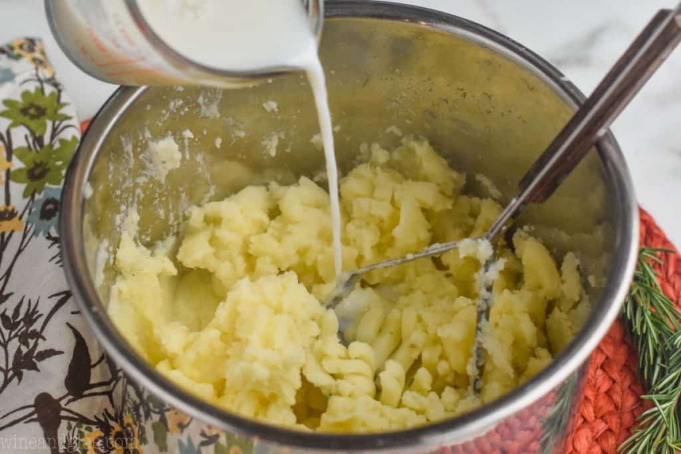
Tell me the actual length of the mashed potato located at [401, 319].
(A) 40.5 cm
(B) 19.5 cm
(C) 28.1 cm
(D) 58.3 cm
B
